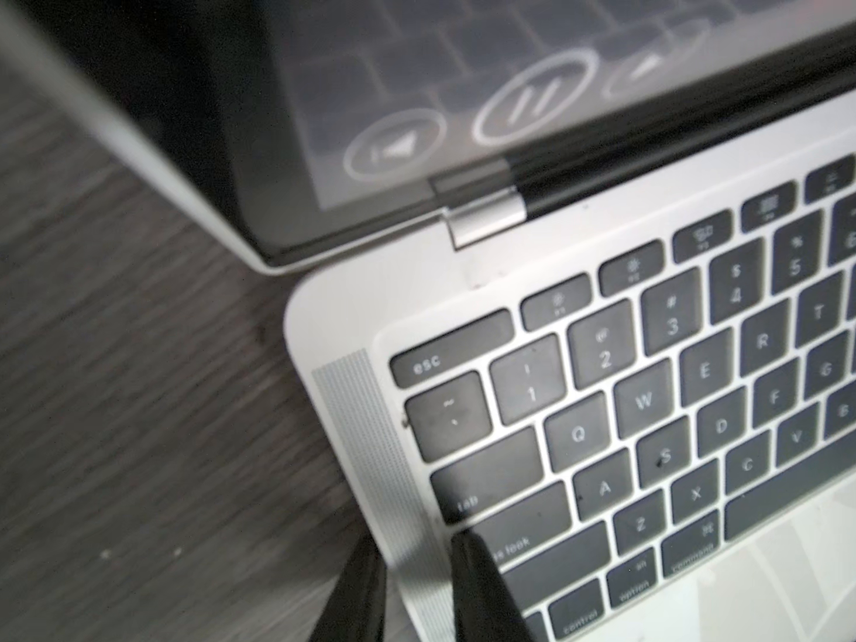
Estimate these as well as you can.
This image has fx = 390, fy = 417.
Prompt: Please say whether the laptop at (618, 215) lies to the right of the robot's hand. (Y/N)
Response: Y

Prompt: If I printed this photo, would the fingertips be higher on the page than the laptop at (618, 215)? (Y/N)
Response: N

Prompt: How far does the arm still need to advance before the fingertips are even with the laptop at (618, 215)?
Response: around 1.8 cm

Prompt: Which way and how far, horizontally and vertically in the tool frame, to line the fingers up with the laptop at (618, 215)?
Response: 4.1 cm right, 7.3 cm up

